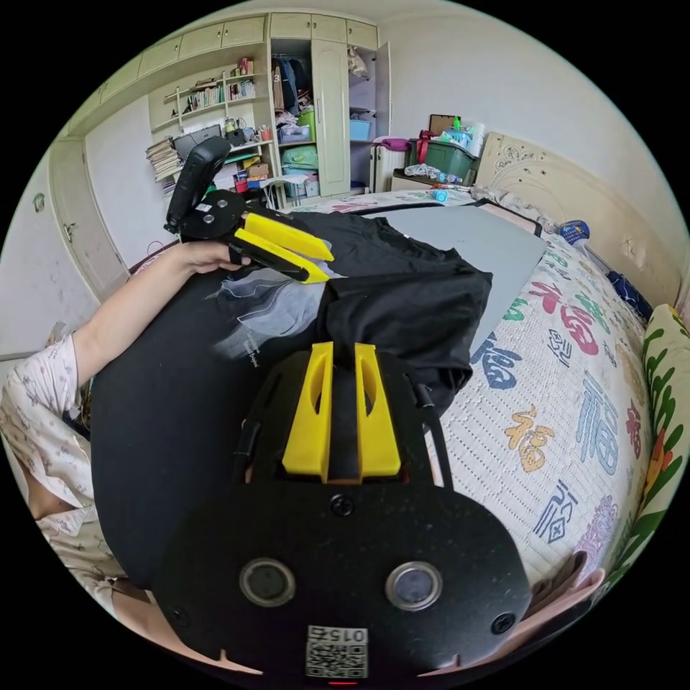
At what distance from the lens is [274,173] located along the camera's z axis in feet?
8.86

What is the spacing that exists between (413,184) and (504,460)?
130.57 inches

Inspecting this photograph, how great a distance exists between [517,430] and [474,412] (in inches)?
4.48

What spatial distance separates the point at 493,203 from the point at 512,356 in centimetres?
248.5

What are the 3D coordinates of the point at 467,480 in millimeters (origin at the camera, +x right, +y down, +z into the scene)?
(225, 231, 282)

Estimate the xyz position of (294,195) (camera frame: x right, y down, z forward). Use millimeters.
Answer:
(-969, -3136, 3320)

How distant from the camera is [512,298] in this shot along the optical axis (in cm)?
55.3

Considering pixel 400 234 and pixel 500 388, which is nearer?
pixel 500 388

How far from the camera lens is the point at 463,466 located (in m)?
0.30

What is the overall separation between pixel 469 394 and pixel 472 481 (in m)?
0.18

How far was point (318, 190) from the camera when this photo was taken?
11.198 ft

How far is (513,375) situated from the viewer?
39.1 centimetres

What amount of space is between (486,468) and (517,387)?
0.21 m

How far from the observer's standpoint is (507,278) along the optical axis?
0.63m

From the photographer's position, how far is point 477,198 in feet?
5.54

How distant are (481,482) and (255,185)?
14.715 feet

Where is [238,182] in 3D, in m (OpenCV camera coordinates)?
(-2.015, -3.262, 2.799)

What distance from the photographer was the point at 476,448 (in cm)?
31.4

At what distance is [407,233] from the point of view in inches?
33.31
